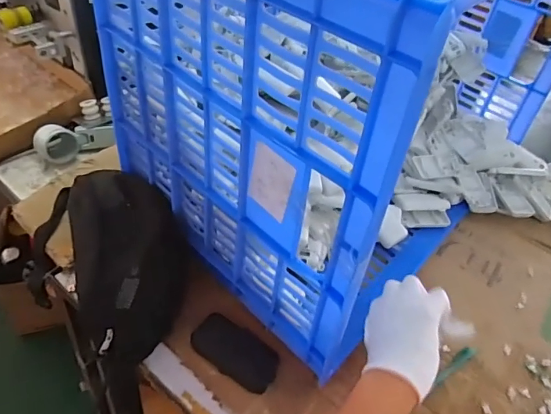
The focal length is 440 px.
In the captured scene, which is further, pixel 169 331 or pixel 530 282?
pixel 530 282

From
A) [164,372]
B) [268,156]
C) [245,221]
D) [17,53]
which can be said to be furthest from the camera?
[17,53]

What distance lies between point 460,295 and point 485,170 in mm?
252

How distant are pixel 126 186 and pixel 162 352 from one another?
225mm

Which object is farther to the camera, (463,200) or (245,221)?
(463,200)

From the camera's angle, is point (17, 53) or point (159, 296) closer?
point (159, 296)

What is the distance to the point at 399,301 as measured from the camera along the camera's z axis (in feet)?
1.64

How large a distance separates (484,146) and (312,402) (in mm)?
502

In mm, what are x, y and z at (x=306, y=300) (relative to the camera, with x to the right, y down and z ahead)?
(35, 98, 497)

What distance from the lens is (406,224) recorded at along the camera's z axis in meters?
0.69

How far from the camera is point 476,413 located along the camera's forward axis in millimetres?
545

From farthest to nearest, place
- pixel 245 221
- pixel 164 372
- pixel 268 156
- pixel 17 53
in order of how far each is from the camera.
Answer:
pixel 17 53, pixel 164 372, pixel 245 221, pixel 268 156

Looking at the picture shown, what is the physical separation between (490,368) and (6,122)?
87.3 centimetres

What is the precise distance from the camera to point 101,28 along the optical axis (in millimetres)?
495

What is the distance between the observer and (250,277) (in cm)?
55.1

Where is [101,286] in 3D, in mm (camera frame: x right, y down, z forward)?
(-206, 91, 546)

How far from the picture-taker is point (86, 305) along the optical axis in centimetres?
55.0

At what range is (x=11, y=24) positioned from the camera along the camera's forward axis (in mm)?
748

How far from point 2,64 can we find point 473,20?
93.3 centimetres

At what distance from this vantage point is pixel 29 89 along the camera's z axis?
2.797ft

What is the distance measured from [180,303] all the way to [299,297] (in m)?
0.17

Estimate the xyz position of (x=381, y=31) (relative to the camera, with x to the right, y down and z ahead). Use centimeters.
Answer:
(6.5, -10.7, 25.6)

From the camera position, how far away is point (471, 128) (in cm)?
78.9
